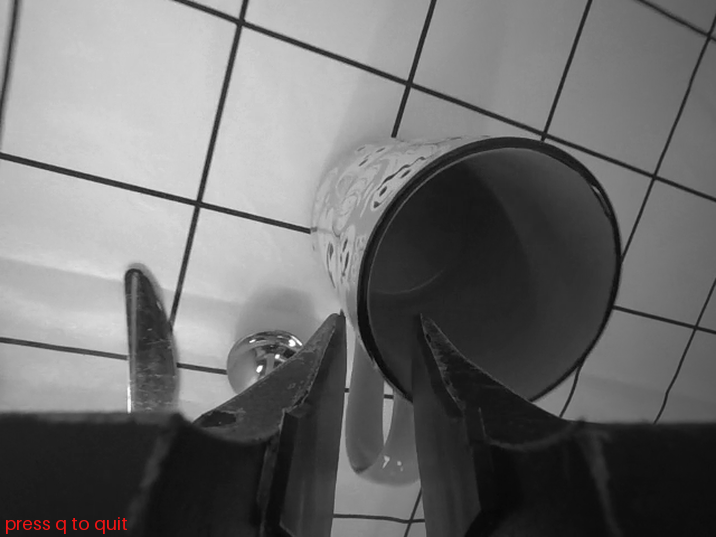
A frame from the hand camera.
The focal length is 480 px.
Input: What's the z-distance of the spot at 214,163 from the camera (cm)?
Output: Somewhere near 22.6 centimetres.
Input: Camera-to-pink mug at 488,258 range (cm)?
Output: Somewhere near 22.1 centimetres.
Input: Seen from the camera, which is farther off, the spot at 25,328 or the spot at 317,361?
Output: The more distant is the spot at 25,328.
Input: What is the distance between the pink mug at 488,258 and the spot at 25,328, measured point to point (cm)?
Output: About 21.5 centimetres apart.
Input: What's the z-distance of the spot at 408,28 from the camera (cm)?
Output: That's 22.9 centimetres.
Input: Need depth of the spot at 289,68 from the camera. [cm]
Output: 22.2 centimetres, roughly.
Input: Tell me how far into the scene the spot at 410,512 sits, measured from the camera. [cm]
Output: 30.3 centimetres.
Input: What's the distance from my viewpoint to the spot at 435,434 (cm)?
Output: It's roughly 9.5 centimetres from the lens.
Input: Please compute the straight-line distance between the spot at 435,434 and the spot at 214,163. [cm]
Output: My estimate is 17.4 centimetres.
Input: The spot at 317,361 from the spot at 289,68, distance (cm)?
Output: Around 16.5 centimetres.
